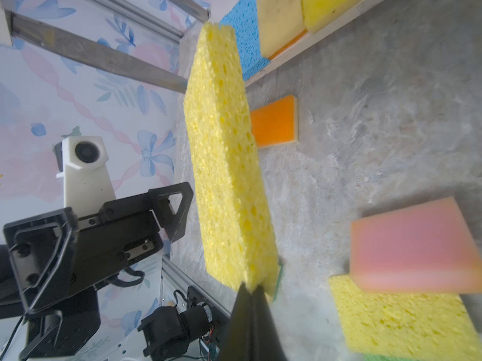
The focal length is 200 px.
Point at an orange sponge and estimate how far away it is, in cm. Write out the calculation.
Pixel: (273, 119)
Edges: (271, 103), (279, 144)
Apparent span = sqrt((279 - 271)^2 + (144 - 103)^2) = 42 px
Real span: about 7.0 cm
Distance = focal length * real span / apparent span = 200 * 7.0 / 42 = 33.3 cm
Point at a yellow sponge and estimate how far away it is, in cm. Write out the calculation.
Pixel: (241, 255)
Edges: (208, 23), (244, 282)
Apparent span = sqrt((244 - 208)^2 + (282 - 23)^2) = 261 px
Real span: about 10.7 cm
Distance = focal length * real span / apparent span = 200 * 10.7 / 261 = 8.2 cm
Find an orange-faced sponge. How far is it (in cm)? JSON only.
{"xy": [413, 251], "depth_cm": 18.4}
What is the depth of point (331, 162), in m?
0.300
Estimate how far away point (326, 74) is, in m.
0.309
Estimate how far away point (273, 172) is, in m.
0.378
